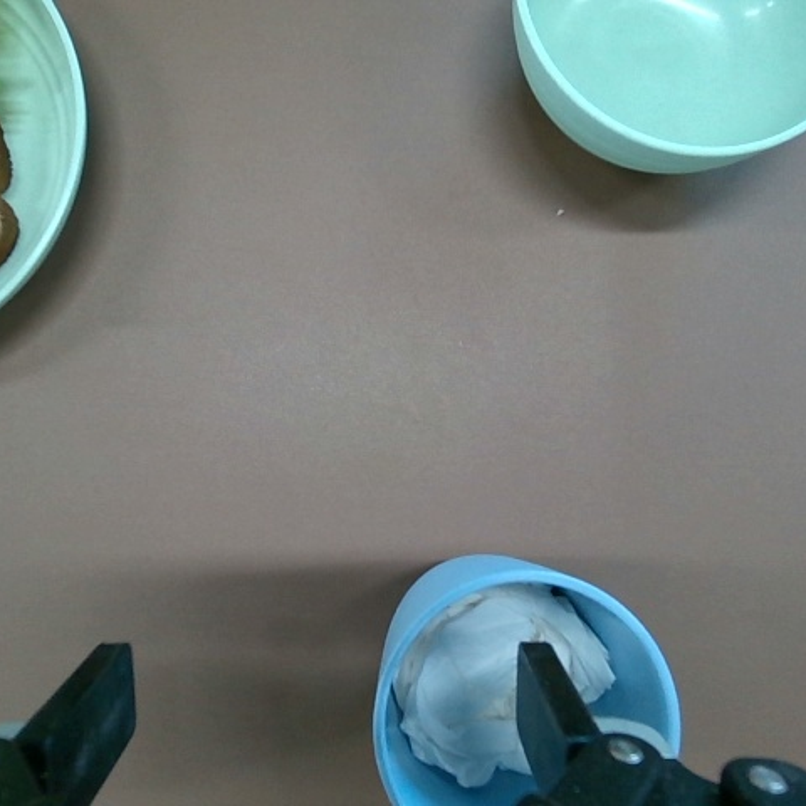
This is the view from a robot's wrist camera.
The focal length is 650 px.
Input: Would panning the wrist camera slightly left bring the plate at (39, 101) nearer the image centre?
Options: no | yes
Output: yes
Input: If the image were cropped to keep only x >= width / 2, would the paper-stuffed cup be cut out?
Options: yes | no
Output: no
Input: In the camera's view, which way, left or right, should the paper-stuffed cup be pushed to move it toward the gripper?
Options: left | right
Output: left
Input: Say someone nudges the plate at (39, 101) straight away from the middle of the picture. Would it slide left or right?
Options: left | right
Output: left
